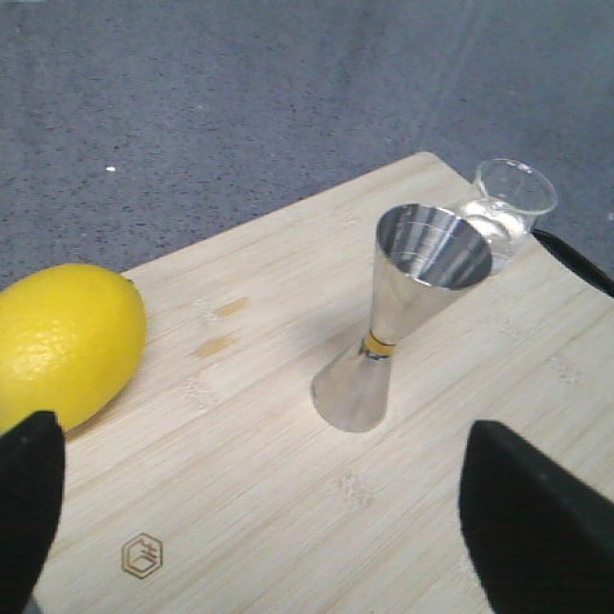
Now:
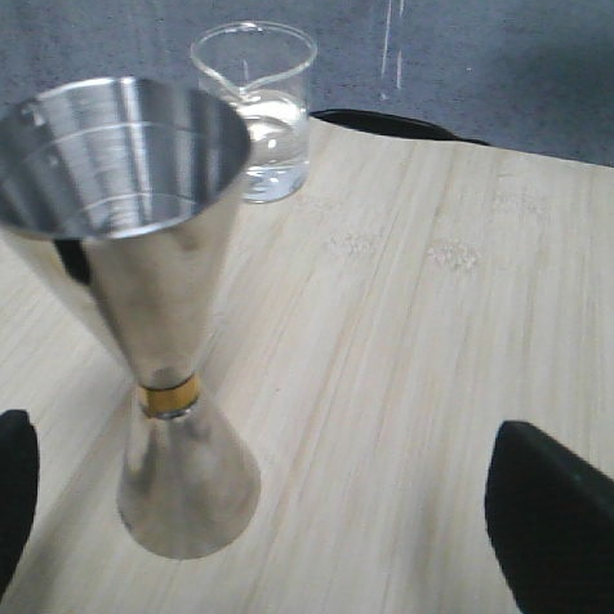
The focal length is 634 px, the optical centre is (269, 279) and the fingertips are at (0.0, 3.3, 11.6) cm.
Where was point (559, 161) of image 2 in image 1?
out of view
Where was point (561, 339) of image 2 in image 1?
[599, 449]
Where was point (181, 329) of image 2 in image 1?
[410, 323]
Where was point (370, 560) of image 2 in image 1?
[422, 481]
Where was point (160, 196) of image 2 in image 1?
[437, 267]
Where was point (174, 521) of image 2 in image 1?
[339, 406]
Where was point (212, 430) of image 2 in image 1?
[381, 375]
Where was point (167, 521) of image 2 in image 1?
[335, 403]
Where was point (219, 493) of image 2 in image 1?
[367, 407]
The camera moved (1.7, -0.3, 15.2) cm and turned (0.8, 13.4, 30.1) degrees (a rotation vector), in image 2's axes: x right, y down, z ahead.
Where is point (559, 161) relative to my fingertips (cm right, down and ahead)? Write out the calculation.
In image 1: out of view, so can't triangulate
Depth by eye: about 29.8 cm
Right of the camera = (x - centre x) * depth / focal length = (559 - 269) * 29.8 / 634 = 13.6 cm
Down from the camera = (y - centre y) * depth / focal length = (161 - 279) * 29.8 / 634 = -5.5 cm
Offset = (right, down, depth) - fingertips = (13.6, -5.5, 29.8) - (0.0, 3.3, 11.6) = (13.6, -8.8, 18.2) cm
Between the fingers? no
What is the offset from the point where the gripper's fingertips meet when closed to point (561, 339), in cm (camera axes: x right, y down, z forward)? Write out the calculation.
In image 1: (599, 449)
Lens distortion: small
Without the rotation = (599, 449) rotated by (-0.8, -13.4, -30.1) degrees = (472, 306)
Disparity in x = 472 - 561 = -89 px
Pixels from centre = 472 - 269 = 203 px
Depth = (focal length * move right - pixels from centre * move ahead) / disparity = (634 * 1.7 - 203 * 15.2) / (-89) = (1077.8 - 3085.6) / (-89) = -2007.8 / (-89) = 22.6 cm
Right of the camera = (x - centre x) * depth / focal length = (561 - 269) * 22.6 / 634 = 10.4 cm
Down from the camera = (y - centre y) * depth / focal length = (339 - 279) * 22.6 / 634 = 2.1 cm
Offset = (right, down, depth) - fingertips = (10.4, 2.1, 22.6) - (0.0, 3.3, 11.6) = (10.4, -1.2, 11.0) cm
Between the fingers? no
